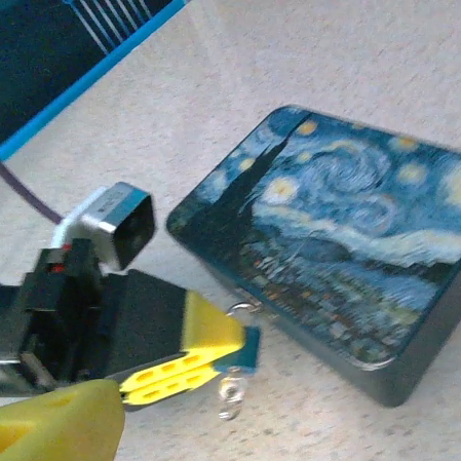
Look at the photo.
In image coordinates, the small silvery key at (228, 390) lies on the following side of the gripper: left.
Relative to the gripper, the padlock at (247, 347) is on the left.
